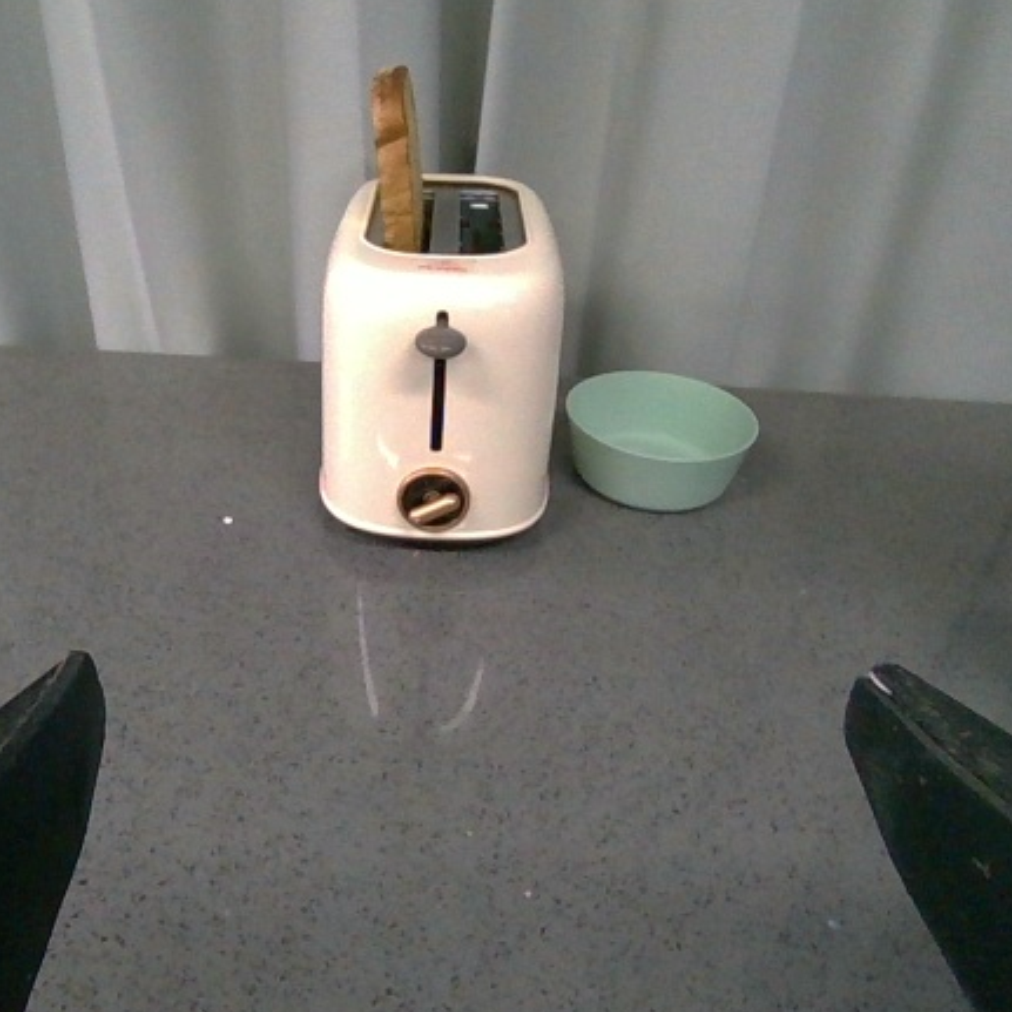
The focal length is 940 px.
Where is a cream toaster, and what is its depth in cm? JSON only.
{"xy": [444, 334], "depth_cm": 45.1}
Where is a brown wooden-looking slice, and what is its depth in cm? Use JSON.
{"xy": [393, 106], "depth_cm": 50.0}
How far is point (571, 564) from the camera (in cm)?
54.0
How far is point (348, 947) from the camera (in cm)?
33.6
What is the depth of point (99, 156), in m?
0.683
